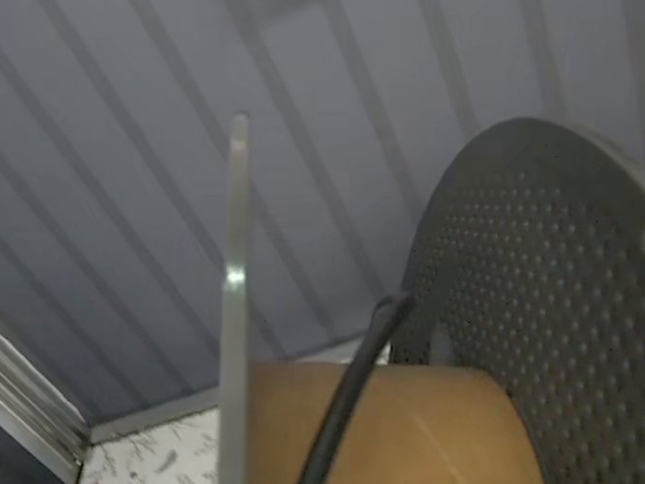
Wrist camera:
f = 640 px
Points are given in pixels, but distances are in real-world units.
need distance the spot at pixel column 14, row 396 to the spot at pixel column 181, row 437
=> 18.6 cm
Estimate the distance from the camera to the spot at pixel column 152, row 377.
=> 65.0 cm
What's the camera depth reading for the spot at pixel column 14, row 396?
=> 61.9 cm
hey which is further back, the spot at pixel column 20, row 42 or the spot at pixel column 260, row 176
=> the spot at pixel column 260, row 176
